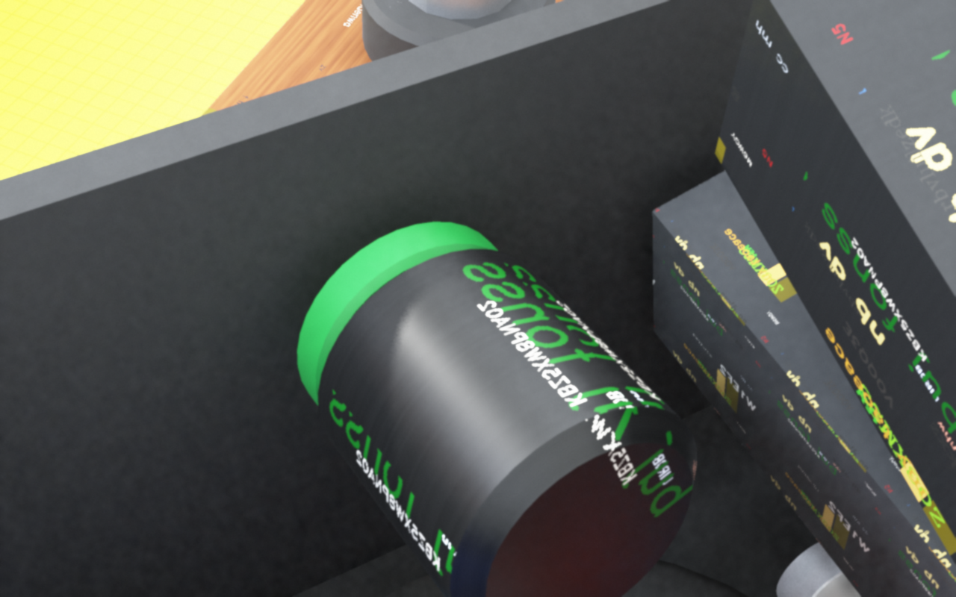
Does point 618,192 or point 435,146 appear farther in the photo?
point 618,192

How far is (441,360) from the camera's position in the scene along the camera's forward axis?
0.348m

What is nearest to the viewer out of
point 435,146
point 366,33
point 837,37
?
point 837,37

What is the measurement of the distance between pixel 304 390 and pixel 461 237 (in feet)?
0.284

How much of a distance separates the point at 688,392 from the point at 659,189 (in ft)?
0.421

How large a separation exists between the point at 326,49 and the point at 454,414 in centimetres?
43.5

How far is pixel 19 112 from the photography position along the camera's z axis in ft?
6.723

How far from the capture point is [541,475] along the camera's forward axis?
0.324 m

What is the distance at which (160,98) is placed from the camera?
2.081 metres

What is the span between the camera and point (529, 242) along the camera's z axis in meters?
0.453

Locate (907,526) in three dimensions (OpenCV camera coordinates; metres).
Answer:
(0.112, 0.059, 0.381)

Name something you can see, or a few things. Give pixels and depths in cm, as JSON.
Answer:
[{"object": "jar", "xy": [493, 420], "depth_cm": 33.3}]

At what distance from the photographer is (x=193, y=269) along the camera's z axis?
0.385 meters

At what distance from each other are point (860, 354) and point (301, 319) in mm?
158

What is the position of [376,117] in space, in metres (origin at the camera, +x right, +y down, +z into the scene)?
(-0.026, -0.047, 0.382)

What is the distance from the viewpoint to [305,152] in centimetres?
37.7

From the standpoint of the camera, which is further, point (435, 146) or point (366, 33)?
point (366, 33)

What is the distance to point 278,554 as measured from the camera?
19.68 inches
